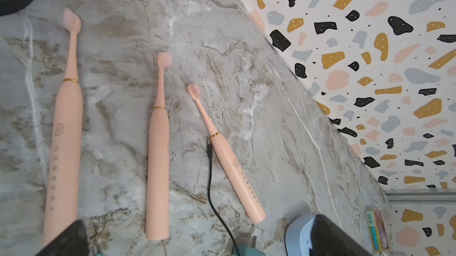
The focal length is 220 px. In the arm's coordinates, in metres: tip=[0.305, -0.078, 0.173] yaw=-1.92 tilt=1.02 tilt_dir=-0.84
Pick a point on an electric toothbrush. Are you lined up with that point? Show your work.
Electric toothbrush: at (232, 172)
Where the gripper would land if it went straight down: (92, 213)
Offset right in the image ≈ 0.175 m
Offset up in the image ≈ 0.043 m
Image right, in the arm's axes = (cos(yaw), sin(yaw)) = (cos(-1.92), sin(-1.92)) = (-0.342, -0.940)
Image up, in the arm's axes = (-sin(yaw), cos(yaw)) = (0.940, -0.342)
Move = offset right × image right + offset up × image up = 0.175 × (-0.342, -0.940) + 0.043 × (0.940, -0.342) = (-0.019, -0.179) m
Goal = tip + move = (0.305, -0.078) + (-0.019, -0.179) = (0.286, -0.257) m
Distance to move = √((-0.019)² + (-0.179)²) = 0.180 m
Lined up (within 0.02 m)? 0.180 ≥ 0.02, so no
